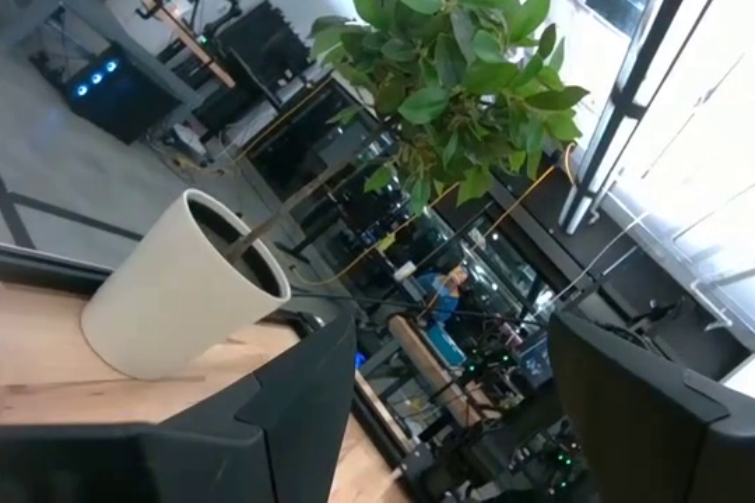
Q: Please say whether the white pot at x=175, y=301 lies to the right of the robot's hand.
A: No
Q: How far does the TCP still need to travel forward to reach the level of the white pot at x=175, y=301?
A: About 237 millimetres
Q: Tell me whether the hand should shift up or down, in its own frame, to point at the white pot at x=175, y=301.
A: Down
